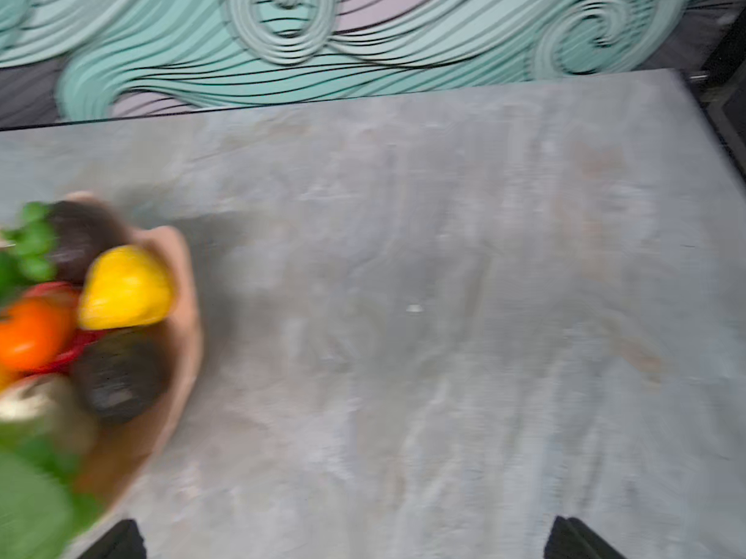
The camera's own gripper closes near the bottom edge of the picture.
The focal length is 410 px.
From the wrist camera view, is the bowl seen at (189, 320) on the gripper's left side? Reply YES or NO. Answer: YES.
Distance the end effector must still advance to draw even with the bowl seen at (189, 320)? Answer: 0.201 m along the approach axis.
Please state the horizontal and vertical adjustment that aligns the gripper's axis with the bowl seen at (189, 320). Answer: You'd move 0.109 m to the left and 0.055 m down.
